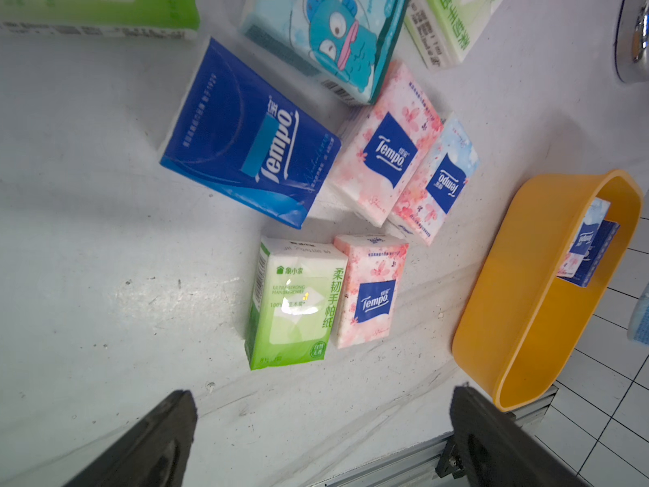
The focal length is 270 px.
Prompt: Holding the gripper still, which way must the pink packet located at <389, 132> be shifted, left or right as the camera sees it, to end up at the gripper?
[A] right
[B] left
Response: B

Prompt: When packing items in order from the camera's right side to its left side, would the gripper be packed after the pink packet located at <389, 132>?
[A] no
[B] yes
Response: B

Prompt: Where would the yellow box located at <527, 313> land, bottom or top, once the image is given a quarter-turn clockwise?
[A] top
[B] bottom
Response: B

Prompt: If the yellow box located at <527, 313> swapped spots with whatever lies at the centre of the frame, would the yellow box located at <527, 313> head left or right?
[A] left
[B] right
Response: A

